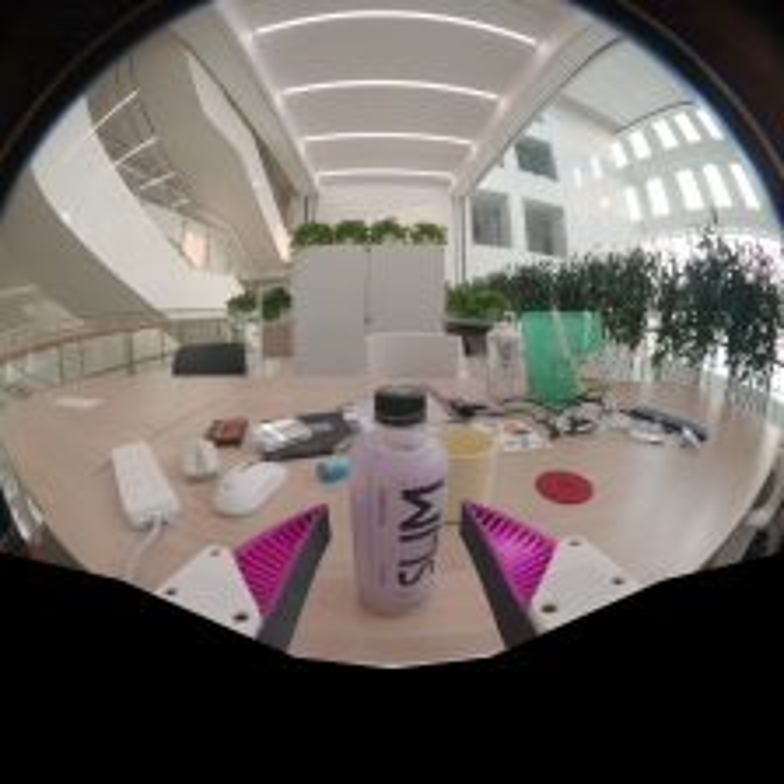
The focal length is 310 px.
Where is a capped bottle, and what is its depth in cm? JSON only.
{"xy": [407, 509], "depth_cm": 16.5}
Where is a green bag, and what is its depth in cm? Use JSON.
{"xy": [561, 351], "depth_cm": 75.9}
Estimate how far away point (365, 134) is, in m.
4.781
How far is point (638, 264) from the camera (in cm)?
198.5
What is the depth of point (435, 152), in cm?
533.4
